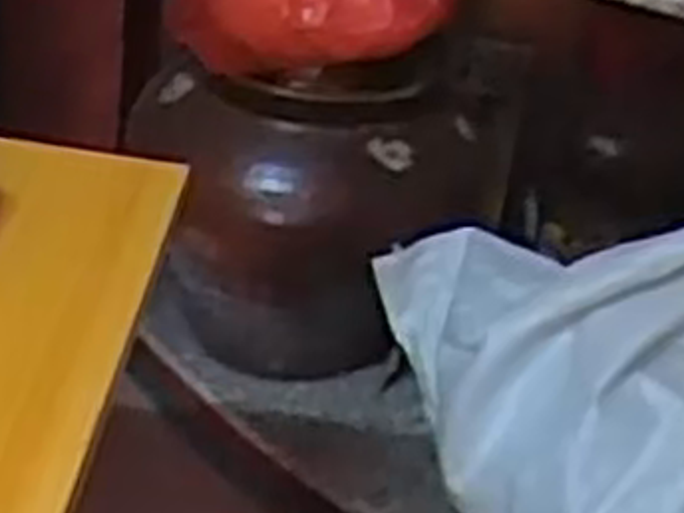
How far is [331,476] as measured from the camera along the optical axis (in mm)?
1227

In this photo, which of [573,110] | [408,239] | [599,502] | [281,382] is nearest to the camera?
[599,502]

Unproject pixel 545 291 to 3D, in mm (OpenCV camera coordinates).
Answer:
(144, 24, 1093)

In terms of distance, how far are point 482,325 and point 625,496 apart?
6.12 inches

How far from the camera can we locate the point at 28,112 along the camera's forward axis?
58.50 inches

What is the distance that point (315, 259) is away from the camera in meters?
1.212

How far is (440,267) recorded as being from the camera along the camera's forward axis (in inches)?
47.14

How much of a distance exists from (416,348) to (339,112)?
0.205 meters

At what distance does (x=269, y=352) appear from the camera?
4.205ft

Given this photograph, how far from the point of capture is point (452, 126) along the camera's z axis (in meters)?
1.235

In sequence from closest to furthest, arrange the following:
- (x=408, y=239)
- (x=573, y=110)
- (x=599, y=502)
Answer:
1. (x=599, y=502)
2. (x=408, y=239)
3. (x=573, y=110)

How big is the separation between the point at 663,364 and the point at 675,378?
1.6cm

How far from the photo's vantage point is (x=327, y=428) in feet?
4.230

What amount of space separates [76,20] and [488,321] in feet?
1.637

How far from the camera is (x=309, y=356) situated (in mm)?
1296

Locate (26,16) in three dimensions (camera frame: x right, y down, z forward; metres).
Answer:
(-0.290, -0.221, 1.353)

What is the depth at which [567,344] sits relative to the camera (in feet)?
3.494

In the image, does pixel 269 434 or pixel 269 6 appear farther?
pixel 269 434

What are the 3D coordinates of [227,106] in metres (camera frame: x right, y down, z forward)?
(-0.089, -0.118, 1.170)

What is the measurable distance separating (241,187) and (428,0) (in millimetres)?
206

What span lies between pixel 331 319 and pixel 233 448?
5.40 inches

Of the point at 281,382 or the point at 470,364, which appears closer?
the point at 470,364
